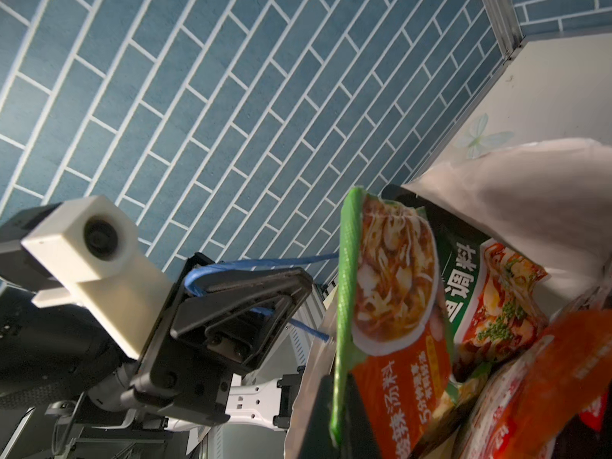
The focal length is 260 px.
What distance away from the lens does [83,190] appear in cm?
47.7

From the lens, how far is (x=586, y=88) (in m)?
0.383

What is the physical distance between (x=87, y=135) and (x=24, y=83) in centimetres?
8.0

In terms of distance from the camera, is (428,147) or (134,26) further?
(428,147)

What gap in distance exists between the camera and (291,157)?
550 millimetres

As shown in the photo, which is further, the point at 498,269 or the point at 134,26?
the point at 134,26

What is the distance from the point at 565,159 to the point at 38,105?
2.003 feet

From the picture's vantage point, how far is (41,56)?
1.300ft

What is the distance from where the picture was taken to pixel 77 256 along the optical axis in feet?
0.422

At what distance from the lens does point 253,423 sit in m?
0.380

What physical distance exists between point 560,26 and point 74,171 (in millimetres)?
914

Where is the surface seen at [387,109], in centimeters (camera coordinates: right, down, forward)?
(18.3, -24.6, 56.0)

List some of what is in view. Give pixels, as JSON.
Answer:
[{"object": "cord handle", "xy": [198, 274]}]

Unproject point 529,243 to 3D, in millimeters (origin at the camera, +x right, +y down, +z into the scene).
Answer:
(187, 11, 196)

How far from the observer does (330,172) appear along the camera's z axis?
58.8 cm

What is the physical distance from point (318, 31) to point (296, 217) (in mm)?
339

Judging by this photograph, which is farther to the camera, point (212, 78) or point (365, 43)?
point (365, 43)

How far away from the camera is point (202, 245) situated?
58.1 centimetres
